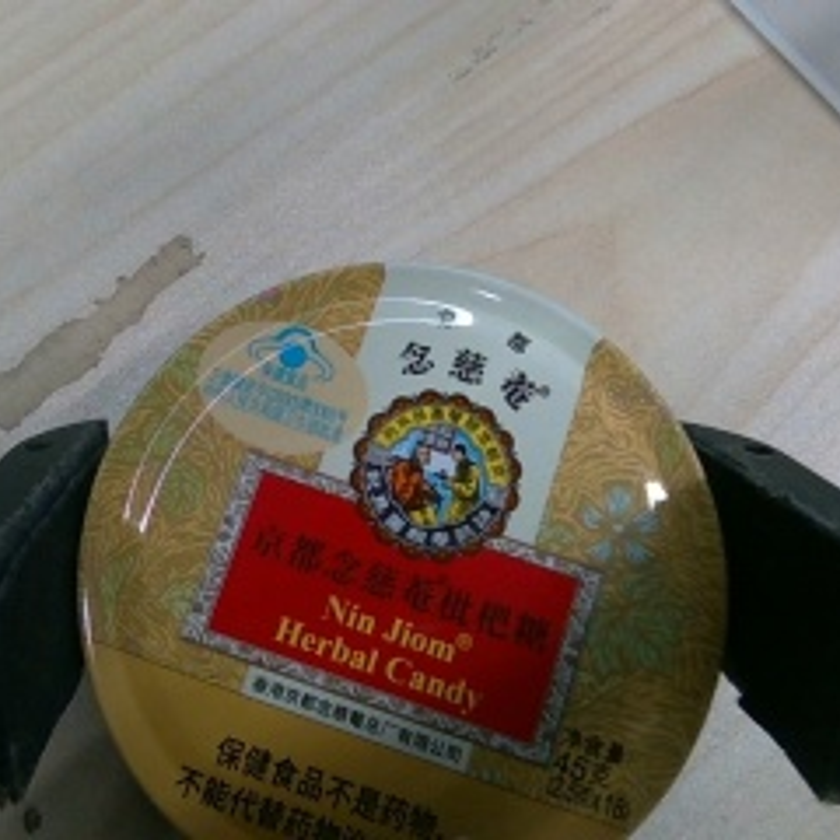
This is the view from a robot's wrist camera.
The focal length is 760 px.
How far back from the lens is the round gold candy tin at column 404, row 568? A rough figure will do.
0.08 m.

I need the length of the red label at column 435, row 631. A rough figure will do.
0.04 m.

